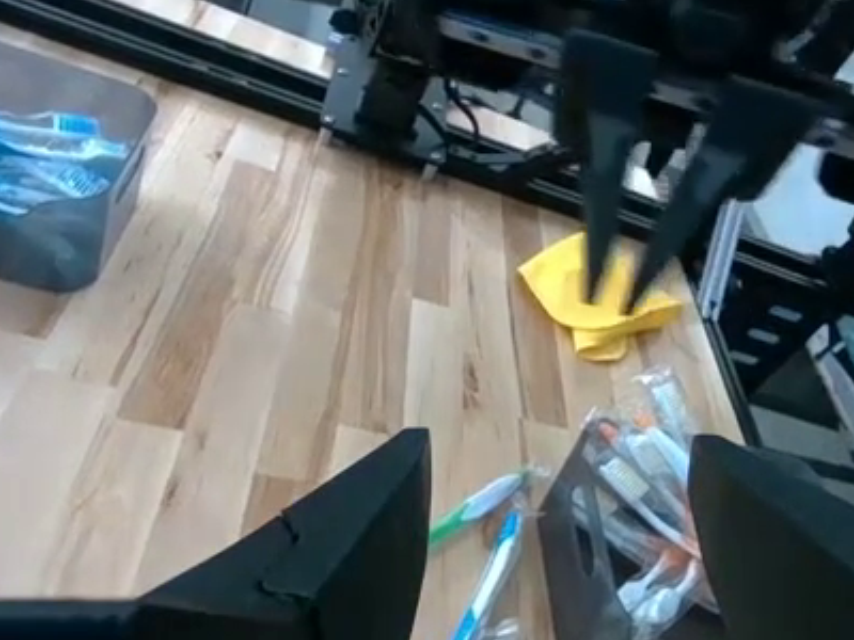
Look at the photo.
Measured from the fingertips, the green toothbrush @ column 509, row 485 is 37.3 cm away.
